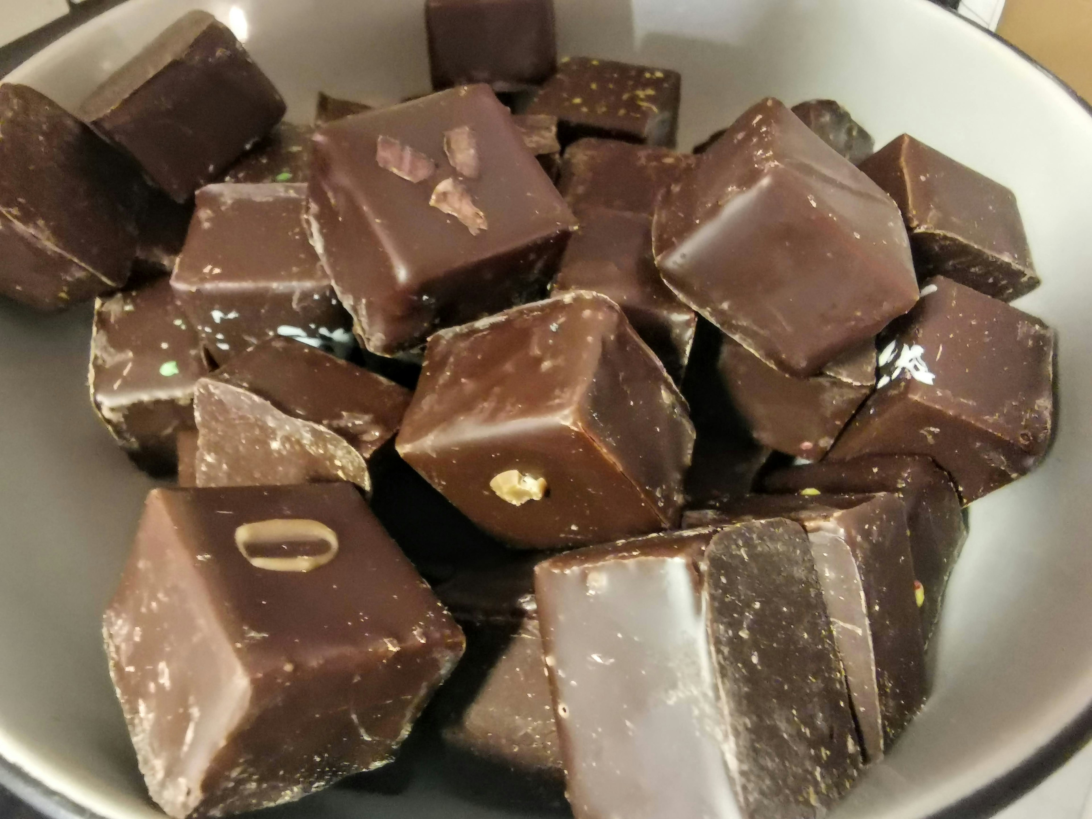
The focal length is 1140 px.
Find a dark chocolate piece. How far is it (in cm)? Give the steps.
Pixel: (550, 425)
Edges: (417, 386), (688, 464)
Span in the image = √((688 − 417)² + (464 − 386)²) = 282 px
Real span ≈ 3.0 cm
Depth = focal length × real span / span in the image = 1140 × 3.0 / 282 = 12.1 cm
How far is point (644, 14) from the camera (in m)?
0.163
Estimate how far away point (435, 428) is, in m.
0.122
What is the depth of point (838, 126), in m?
0.153
